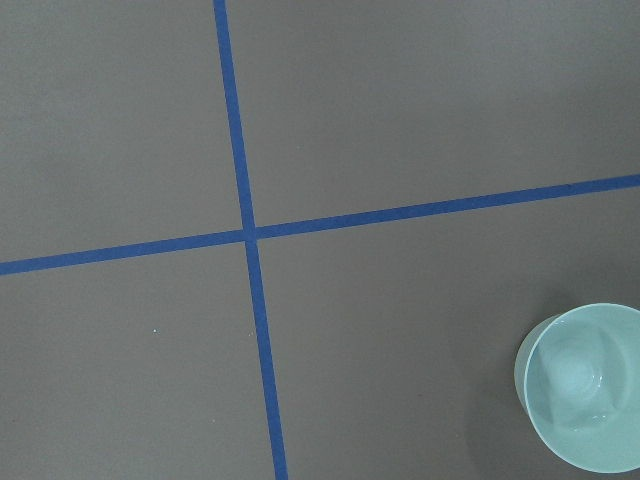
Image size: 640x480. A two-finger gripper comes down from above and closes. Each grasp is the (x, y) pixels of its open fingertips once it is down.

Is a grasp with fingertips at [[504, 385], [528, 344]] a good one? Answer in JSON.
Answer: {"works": false, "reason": "finger_hits_object"}

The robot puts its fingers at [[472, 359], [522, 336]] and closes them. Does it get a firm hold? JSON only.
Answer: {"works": false, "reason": "finger_hits_object"}

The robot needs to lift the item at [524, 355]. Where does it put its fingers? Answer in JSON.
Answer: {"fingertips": [[501, 344], [535, 355]]}

